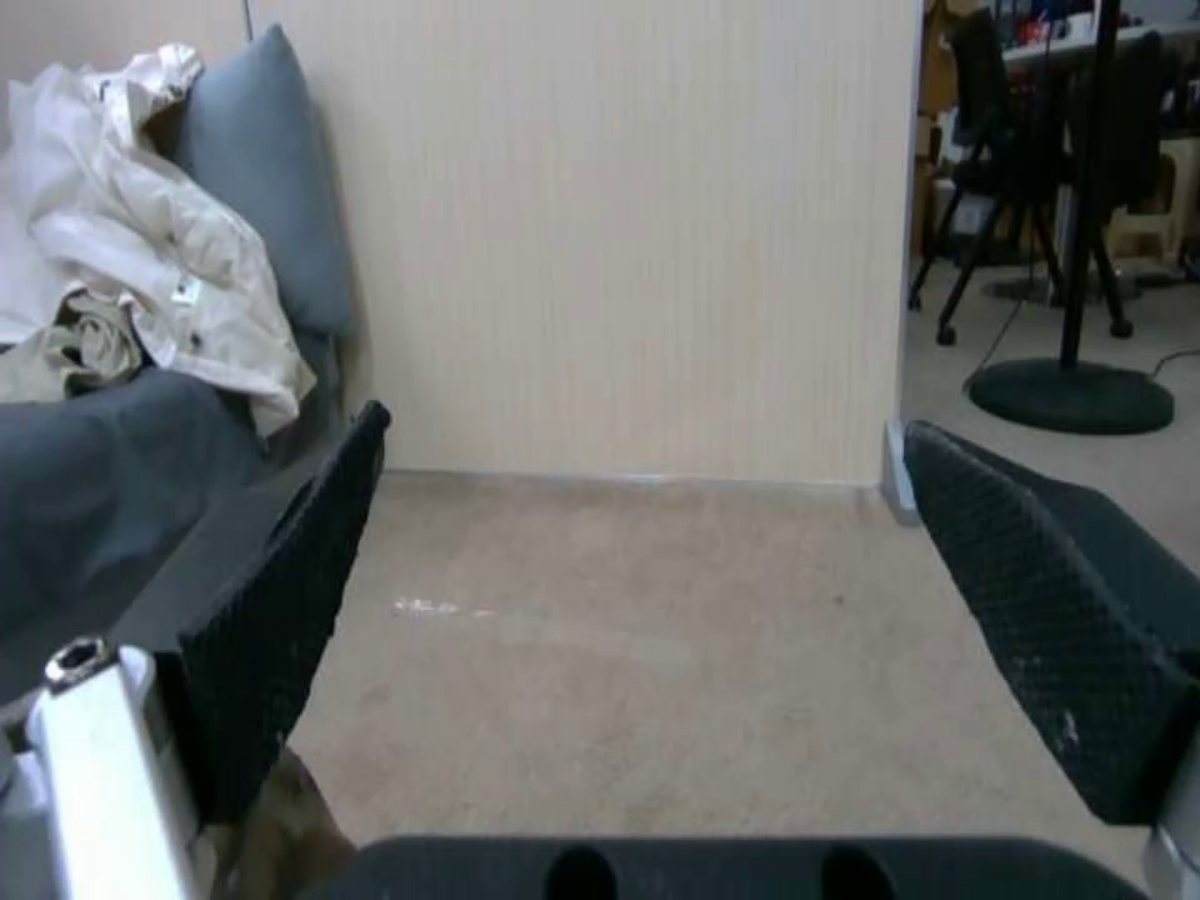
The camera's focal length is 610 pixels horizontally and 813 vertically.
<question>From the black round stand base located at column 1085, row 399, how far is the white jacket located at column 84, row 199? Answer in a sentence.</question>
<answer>Measured in 3D, the distance from the black round stand base located at column 1085, row 399 to the white jacket located at column 84, row 199 is 204.6 cm.</answer>
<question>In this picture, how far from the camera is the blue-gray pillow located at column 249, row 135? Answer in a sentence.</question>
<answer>Along the camera's viewing axis, the blue-gray pillow located at column 249, row 135 is 113.2 cm out.</answer>
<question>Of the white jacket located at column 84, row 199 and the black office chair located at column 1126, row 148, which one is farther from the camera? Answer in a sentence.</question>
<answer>Ranking the black office chair located at column 1126, row 148 and the white jacket located at column 84, row 199 by depth, the farther comes out as the black office chair.</answer>
